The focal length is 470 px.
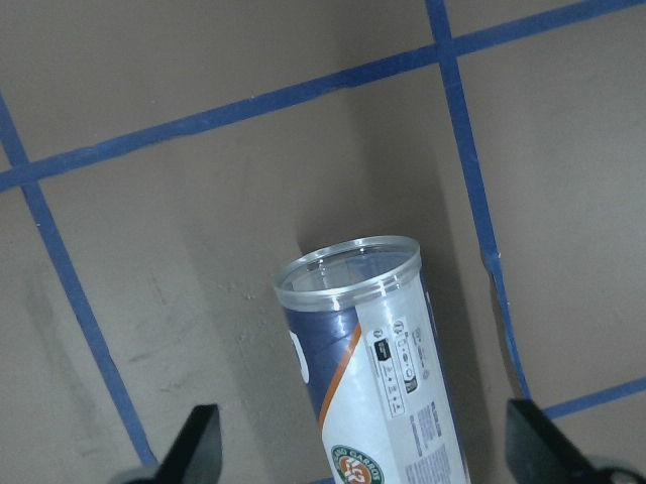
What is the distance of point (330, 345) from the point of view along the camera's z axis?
0.698ft

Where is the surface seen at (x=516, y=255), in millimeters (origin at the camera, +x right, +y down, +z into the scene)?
(116, 8, 284)

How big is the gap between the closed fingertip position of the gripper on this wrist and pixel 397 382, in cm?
5.9

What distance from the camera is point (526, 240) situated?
28.2 cm

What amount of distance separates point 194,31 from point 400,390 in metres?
0.21

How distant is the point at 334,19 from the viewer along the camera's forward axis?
0.25 metres

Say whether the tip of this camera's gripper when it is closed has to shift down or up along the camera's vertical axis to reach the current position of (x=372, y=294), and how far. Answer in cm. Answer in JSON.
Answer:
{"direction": "up", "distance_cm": 3.4}

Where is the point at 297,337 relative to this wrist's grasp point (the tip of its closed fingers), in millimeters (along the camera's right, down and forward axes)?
(-25, -12, 65)

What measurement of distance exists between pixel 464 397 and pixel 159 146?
9.47 inches

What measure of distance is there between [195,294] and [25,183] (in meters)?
0.11

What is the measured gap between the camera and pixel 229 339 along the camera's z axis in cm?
28.2

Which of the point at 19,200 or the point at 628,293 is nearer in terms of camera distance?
the point at 19,200

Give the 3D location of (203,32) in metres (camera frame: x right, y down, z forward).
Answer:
(-0.063, -0.109, 0.244)

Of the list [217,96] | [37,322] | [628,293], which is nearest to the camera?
[217,96]

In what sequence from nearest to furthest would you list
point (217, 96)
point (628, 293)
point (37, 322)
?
1. point (217, 96)
2. point (37, 322)
3. point (628, 293)

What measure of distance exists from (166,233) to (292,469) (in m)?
0.17

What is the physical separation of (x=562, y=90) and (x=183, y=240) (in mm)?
231

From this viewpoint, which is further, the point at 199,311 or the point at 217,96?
the point at 199,311

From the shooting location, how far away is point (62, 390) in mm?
282

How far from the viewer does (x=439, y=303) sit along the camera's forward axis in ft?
0.94

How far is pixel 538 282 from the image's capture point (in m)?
0.29

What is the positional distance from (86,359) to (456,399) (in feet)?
0.76

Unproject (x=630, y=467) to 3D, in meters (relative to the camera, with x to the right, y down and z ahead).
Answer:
(0.212, 0.157, 0.324)

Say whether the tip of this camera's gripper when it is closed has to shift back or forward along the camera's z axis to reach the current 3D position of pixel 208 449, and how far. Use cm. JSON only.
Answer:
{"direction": "back", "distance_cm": 2.9}

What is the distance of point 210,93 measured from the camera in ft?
0.82

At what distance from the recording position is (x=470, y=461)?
31.5 centimetres
